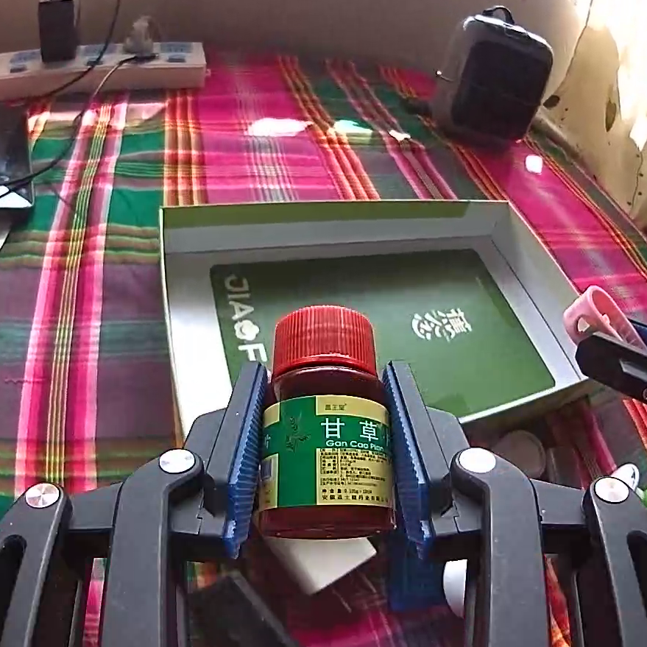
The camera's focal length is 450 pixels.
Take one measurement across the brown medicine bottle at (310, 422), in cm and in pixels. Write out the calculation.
True size: about 2.8 cm
Edges: (263, 422), (388, 422)
Size in pixels = 388 - 263 = 125 px
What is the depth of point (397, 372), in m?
0.109
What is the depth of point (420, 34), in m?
0.571
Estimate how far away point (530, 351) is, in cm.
25.9
